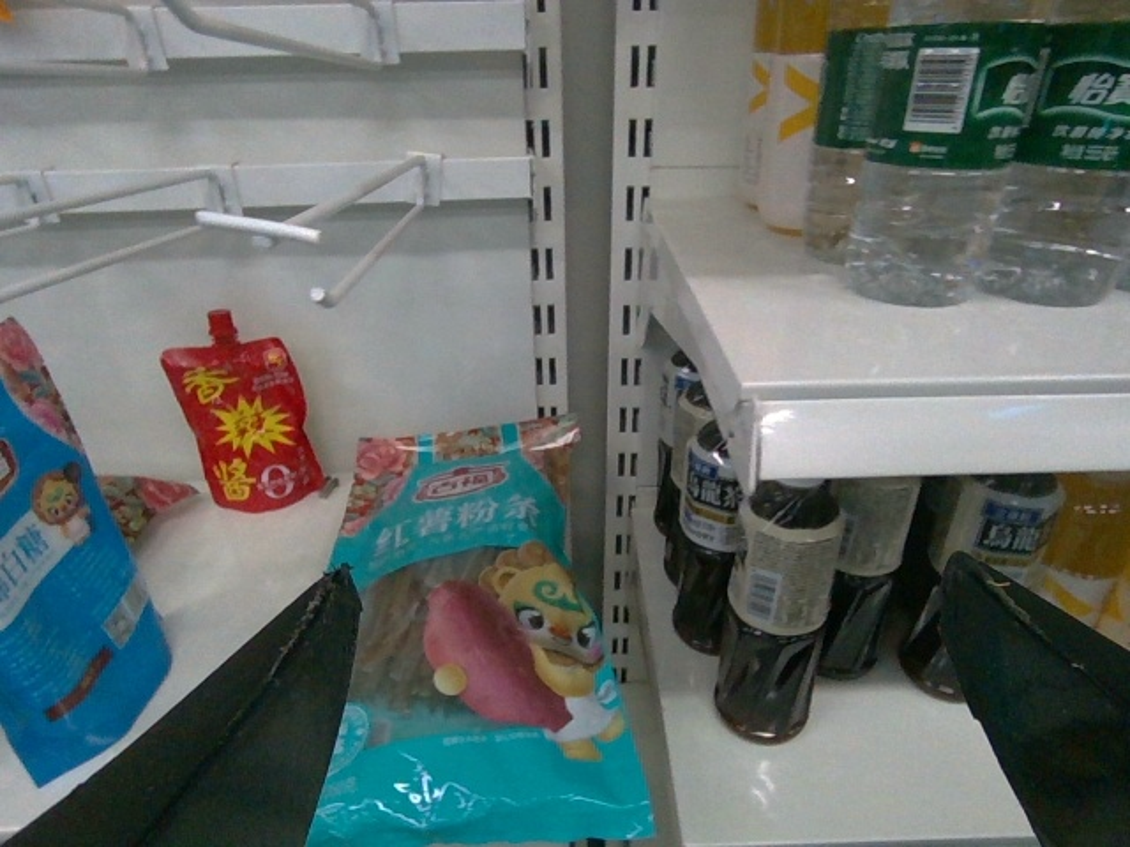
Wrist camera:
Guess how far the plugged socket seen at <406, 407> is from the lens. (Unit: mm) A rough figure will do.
Can't see any plugged socket.

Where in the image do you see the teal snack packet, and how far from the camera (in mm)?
<475, 671>, 396 millimeters

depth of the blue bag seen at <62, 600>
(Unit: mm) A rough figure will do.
387 millimeters.

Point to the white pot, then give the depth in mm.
Not in view.

